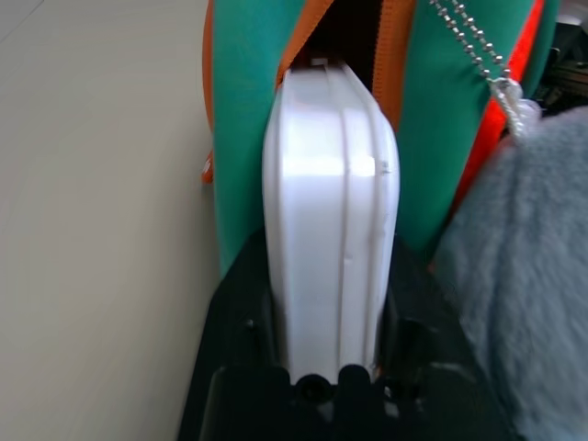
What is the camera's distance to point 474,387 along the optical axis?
6.2cm

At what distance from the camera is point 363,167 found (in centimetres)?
7.4

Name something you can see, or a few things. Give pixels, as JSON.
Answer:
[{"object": "bead chain", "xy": [469, 46]}]

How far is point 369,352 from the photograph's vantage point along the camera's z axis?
0.301 feet

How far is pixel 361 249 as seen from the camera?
0.080 metres

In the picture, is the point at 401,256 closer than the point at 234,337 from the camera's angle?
No

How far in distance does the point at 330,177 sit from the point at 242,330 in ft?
0.117

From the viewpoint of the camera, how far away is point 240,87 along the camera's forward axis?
0.334 feet

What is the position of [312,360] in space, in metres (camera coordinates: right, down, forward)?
(0.004, 0.036, 0.096)

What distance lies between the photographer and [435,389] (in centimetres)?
6.1

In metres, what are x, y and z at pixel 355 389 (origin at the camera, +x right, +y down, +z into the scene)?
(0.010, 0.028, 0.061)

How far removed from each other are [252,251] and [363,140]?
43 millimetres

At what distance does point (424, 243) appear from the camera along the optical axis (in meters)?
0.134

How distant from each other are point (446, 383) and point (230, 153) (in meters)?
0.078

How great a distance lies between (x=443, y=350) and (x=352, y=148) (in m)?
0.043

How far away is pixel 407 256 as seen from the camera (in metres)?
0.099
